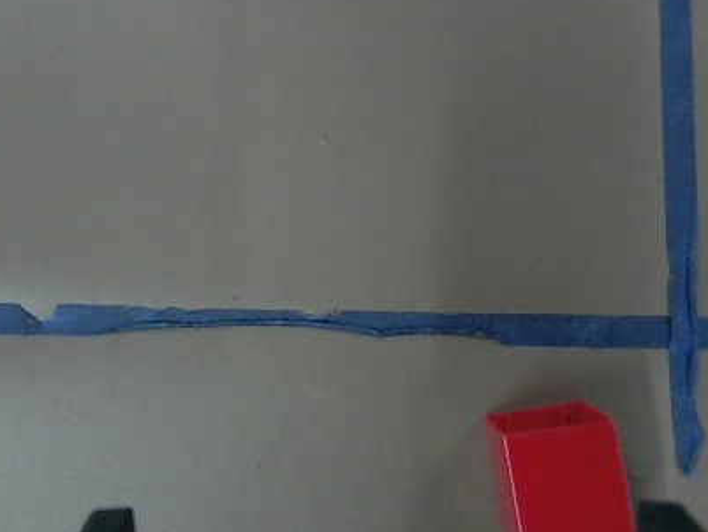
Q: If I'm looking through this camera, how far away is point [243, 6]?
A: 9.8 inches
Q: Does point [504, 53] lie beyond 22 inches of the camera?
A: nope
Q: Calculate the distance from point [243, 6] to point [439, 34].
A: 2.4 inches
